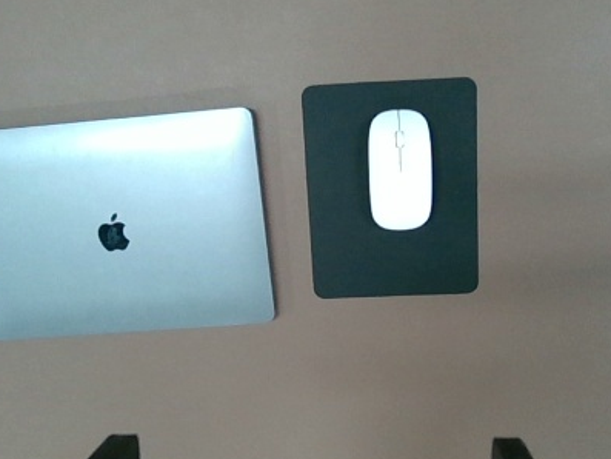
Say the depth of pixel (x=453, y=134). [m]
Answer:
The camera is 0.559 m from pixel (x=453, y=134).
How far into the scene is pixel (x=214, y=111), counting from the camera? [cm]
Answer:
The depth is 57.1 cm.
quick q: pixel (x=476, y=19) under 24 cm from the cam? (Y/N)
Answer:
N
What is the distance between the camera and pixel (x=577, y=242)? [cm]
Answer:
56.6 cm or so.
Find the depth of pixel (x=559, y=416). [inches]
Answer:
I'd estimate 23.6 in.
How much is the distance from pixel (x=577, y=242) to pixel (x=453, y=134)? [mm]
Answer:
About 164 mm apart.
